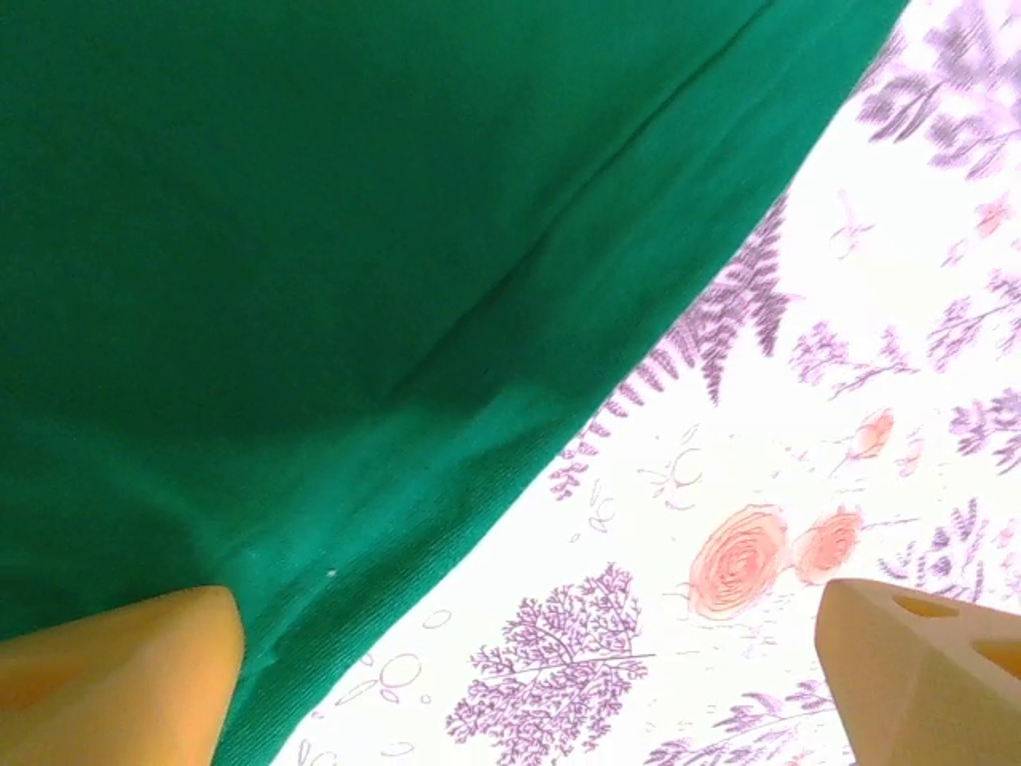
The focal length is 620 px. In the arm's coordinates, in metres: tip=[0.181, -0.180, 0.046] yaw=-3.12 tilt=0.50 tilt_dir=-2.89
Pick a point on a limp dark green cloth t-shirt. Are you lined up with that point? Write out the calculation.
Limp dark green cloth t-shirt: pixel (339, 254)
Spot straight below the gripper: (453, 519)
Gap right in the image ≈ -0.015 m
Gap up in the image ≈ 0.051 m
Image right, in the arm's axes = (cos(yaw), sin(yaw)) = (cos(-3.12), sin(-3.12)) = (-1.000, -0.022)
Image up, in the arm's axes = (-sin(yaw), cos(yaw)) = (0.022, -1.000)
Move = gap right · image right + gap up · image up = -0.015 · (-1.000, -0.022) + 0.051 · (0.022, -1.000) = (0.016, -0.051) m
New position = tip + move = (0.181, -0.180) + (0.016, -0.051) = (0.197, -0.231) m
Distance to move = √(0.016² + (-0.051)²) = 0.053 m
Lined up (within 0.02 m)? 0.053 ≥ 0.02, so no
